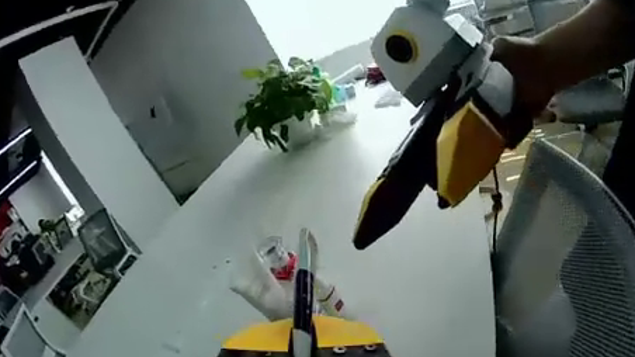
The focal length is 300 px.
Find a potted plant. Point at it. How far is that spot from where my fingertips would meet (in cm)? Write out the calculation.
Where the fingertips would meet: pixel (287, 296), depth ≈ 12.4 cm
Potted plant: pixel (295, 90), depth ≈ 105.2 cm
Forward = object depth - fingertip depth = 105.2 - 12.4 = 92.8 cm
Right of the fingertips ≈ 1.1 cm
Down from the fingertips ≈ -38.3 cm
Distance = √(forward² + right² + down²) = √(92.8² + 1.1² + (-38.3)²) = 100.4 cm
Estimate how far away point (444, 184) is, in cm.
12.8
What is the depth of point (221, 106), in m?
2.969
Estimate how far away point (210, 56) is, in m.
2.689
